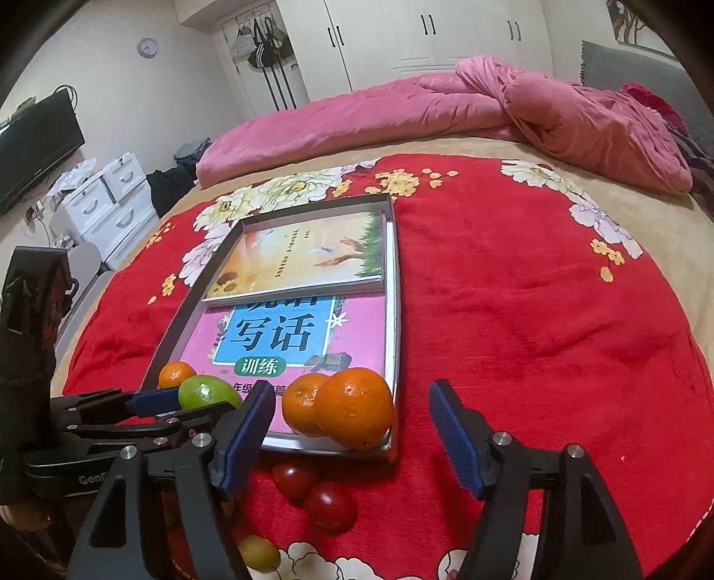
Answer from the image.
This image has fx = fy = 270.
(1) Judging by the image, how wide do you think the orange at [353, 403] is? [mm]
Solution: 40 millimeters.
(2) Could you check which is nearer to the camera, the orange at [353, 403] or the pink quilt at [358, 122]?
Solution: The orange.
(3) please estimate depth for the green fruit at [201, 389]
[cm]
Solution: 16.6 centimeters.
